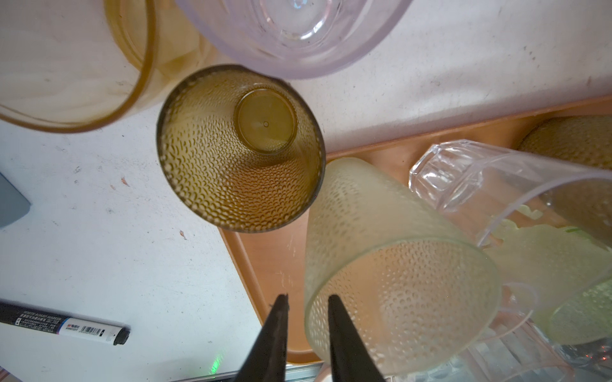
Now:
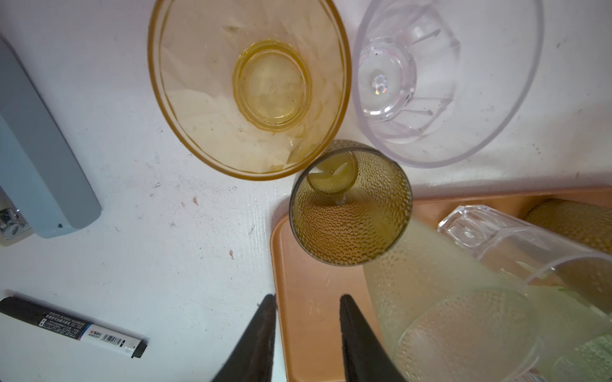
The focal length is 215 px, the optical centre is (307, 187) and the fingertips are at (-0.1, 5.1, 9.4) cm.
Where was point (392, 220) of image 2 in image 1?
[316, 168]
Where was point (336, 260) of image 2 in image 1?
[252, 226]
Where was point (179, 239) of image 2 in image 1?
[123, 225]
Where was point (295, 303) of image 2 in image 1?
[264, 277]
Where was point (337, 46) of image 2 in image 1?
out of view
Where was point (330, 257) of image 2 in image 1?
[244, 223]
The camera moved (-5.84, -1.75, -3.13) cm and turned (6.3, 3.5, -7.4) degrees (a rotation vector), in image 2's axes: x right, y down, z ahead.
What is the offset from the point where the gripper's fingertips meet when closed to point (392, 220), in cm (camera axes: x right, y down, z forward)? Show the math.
In image 1: (316, 168)
Lens distortion: small
With the camera's turn undone = (316, 168) rotated by (-6.3, -3.5, 7.4) degrees = (304, 192)
Parallax in x = 304 − 392 = -88 px
Pixels from centre = 304 − 307 = -3 px
Depth = (focal length × move right − pixels from centre × move ahead) / parallax = (215 × (-5.84) − (-3) × (-3.13)) / (-88) = (-1255.6 − 9.39) / (-88) = -1264.99 / (-88) = 14.4 cm
Right of the camera = (x − centre x) × depth / focal length = (392 − 307) × 14.4 / 215 = 5.7 cm
Down from the camera = (y − centre y) × depth / focal length = (220 − 187) × 14.4 / 215 = 2.2 cm
From the fingertips = (right, down, depth) − fingertips = (5.7, 2.2, 14.4) − (-0.1, 5.1, 9.4) = (5.8, -2.9, 5.0) cm
If I closed now, would that point be between the fingertips? no
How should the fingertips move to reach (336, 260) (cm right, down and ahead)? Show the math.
In image 1: (252, 226)
Lens distortion: small
With the camera's turn undone = (252, 226) rotated by (-6.3, -3.5, 7.4) degrees = (230, 243)
Parallax in x = 230 − 336 = -106 px
Pixels from centre = 230 − 307 = -77 px
Depth = (focal length × move right − pixels from centre × move ahead) / parallax = (215 × (-5.84) − (-77) × (-3.13)) / (-106) = (-1255.6 − 241.01) / (-106) = -1496.61 / (-106) = 14.1 cm
Right of the camera ≈ 1.9 cm
Down from the camera ≈ 4.5 cm
From the fingertips = (right, down, depth) − fingertips = (1.9, 4.5, 14.1) − (-0.1, 5.1, 9.4) = (2.0, -0.6, 4.7) cm
If I closed now, would that point be between the fingertips? no
